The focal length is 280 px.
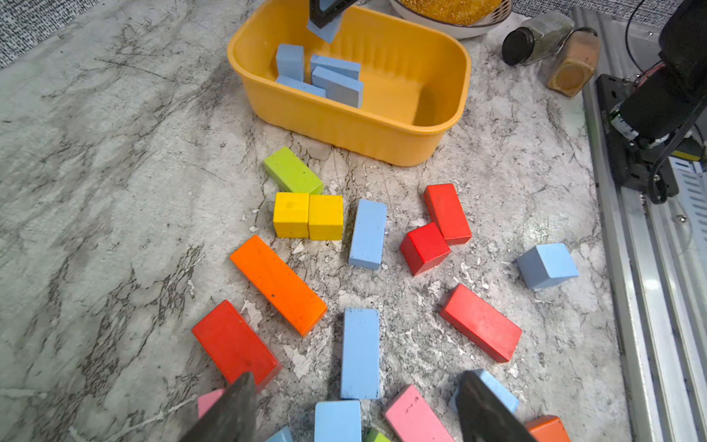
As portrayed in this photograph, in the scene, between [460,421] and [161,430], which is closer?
[460,421]

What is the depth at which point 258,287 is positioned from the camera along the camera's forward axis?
221 mm

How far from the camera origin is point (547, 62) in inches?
17.08

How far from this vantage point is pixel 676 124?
1.072ft

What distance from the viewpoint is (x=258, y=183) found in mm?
282

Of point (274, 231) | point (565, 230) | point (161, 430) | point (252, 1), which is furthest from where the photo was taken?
point (252, 1)

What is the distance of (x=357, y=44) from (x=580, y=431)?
42.0 centimetres

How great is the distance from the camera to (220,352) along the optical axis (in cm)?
18.6

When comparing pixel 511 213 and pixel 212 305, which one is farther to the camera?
pixel 511 213

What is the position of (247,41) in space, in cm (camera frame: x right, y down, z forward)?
(-11.1, -17.6, 29.7)

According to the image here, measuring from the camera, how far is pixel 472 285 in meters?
0.256

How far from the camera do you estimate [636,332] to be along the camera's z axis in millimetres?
250

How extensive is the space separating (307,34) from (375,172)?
0.200 metres

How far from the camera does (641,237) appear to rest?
0.300 meters

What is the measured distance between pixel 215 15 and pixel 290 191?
31.1 cm

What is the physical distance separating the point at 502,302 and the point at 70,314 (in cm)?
34.7

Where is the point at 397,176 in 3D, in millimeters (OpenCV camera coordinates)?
(48, -44, 304)

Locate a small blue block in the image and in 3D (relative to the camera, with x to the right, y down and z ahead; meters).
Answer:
(336, 431), at (-0.010, 0.121, 0.172)
